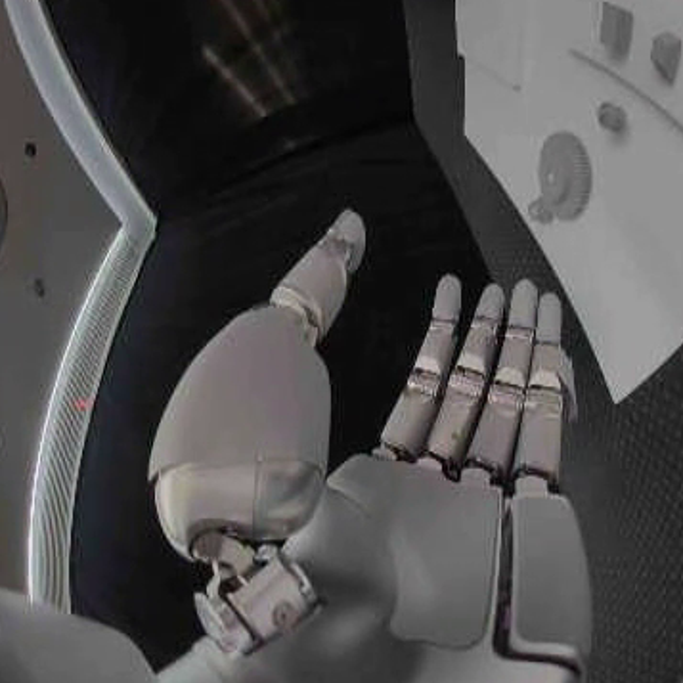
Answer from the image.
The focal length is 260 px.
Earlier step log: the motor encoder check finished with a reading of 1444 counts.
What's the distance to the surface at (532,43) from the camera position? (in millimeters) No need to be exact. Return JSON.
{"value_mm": 112}
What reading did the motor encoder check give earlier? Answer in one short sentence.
The encoder check gave a reading of 1444 counts.
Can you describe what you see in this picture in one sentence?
A grey robotic hand with its fingers extended is held over a dark area, with a pale surface at the upper right holding a toothed gear and a few small grey parts.
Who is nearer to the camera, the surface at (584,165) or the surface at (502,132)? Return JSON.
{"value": "surface at (584,165)"}
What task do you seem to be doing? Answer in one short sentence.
I seem to be handling or sorting small mechanical parts, though my hand isn't holding anything yet.
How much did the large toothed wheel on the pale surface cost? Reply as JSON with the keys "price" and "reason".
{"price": null, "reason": "I can't tell what it cost from a photo."}
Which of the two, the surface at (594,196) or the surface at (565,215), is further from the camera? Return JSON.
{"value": "surface at (565,215)"}
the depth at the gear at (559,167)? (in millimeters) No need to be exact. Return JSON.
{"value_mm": 129}
